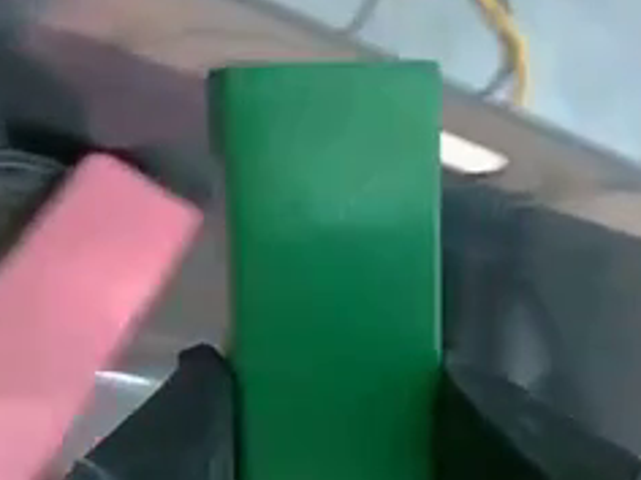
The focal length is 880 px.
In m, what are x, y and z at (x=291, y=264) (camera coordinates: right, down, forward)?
(-0.003, 0.003, 0.094)

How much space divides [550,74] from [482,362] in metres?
1.380

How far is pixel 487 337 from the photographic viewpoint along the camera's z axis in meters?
0.215

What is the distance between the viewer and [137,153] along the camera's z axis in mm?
171

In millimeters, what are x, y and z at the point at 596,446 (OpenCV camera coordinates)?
(25, 19, 81)

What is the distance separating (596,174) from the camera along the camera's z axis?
0.644 feet

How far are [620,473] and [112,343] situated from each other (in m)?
0.099

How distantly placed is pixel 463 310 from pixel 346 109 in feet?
0.413

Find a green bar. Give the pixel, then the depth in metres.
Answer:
(327, 351), 0.096 metres

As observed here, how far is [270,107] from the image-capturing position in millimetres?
92

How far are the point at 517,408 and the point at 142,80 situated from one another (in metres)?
0.098

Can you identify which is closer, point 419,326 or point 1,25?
point 419,326

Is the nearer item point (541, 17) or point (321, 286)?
point (321, 286)

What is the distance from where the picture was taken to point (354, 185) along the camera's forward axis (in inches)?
3.73

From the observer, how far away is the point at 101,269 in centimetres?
15.6

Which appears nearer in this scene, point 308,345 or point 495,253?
point 308,345

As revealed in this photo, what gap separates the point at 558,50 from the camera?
1.534m

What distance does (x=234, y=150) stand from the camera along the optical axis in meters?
0.092
